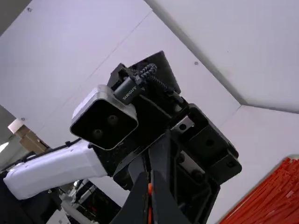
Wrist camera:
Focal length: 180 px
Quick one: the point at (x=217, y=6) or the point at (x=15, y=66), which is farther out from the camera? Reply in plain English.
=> Of the point at (x=15, y=66) and the point at (x=217, y=6), the one farther from the camera is the point at (x=15, y=66).
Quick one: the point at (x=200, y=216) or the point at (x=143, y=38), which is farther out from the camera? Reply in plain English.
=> Of the point at (x=143, y=38) and the point at (x=200, y=216), the one farther from the camera is the point at (x=143, y=38).
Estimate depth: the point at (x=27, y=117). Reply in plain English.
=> The distance from the camera to the point at (x=27, y=117) is 82.7 cm.
